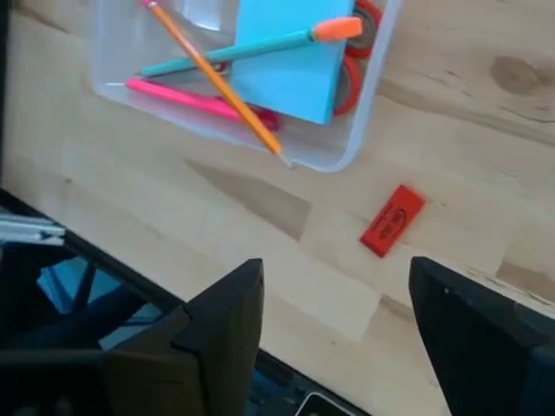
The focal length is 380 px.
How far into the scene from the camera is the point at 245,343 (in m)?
0.085

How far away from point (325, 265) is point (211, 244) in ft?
0.328

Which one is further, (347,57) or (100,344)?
(100,344)

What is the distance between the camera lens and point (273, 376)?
0.298m

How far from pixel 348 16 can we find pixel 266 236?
15.8cm

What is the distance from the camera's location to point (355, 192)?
24.7cm

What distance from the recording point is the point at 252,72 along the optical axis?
24.4 centimetres

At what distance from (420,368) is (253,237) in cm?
14.9

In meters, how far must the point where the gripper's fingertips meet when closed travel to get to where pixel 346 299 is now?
0.164

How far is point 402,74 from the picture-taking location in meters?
0.220

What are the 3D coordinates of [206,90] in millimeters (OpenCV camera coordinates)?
(-52, -88, 286)

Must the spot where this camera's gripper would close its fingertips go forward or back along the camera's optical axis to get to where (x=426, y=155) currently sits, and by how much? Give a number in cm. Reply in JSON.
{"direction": "forward", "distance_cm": 11.4}

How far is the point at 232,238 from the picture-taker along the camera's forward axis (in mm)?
301

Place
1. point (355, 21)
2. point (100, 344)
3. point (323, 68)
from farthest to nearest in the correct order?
point (100, 344)
point (323, 68)
point (355, 21)

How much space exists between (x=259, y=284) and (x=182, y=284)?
0.854ft

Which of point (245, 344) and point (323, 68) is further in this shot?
point (323, 68)

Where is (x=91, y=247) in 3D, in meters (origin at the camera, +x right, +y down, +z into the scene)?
(-0.182, 0.039, 0.385)

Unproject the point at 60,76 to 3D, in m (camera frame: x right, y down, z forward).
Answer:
(-0.199, -0.121, 0.362)

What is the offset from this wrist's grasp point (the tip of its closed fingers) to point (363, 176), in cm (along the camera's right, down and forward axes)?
(3.7, -4.0, 13.4)

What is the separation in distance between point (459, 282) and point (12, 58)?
461 millimetres

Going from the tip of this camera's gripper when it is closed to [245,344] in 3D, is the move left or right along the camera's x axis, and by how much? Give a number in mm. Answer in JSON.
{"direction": "left", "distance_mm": 26}

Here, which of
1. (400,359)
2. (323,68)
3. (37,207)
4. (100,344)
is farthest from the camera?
(100,344)

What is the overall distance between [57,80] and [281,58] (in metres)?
0.249

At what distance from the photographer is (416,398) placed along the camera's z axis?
0.250 metres

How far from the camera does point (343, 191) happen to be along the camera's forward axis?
0.250 meters

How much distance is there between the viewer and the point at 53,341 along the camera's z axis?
1031mm

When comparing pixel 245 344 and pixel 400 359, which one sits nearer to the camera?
pixel 245 344
